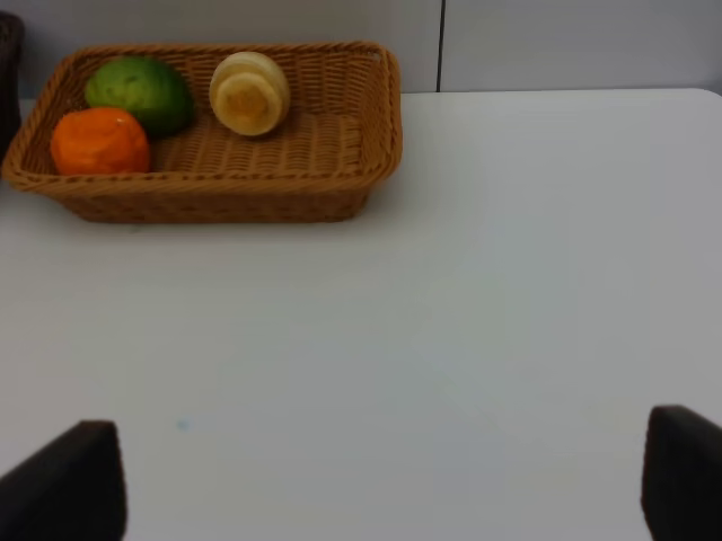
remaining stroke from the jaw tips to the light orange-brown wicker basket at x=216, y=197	396mm.
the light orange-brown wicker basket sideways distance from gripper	Left by 111mm.
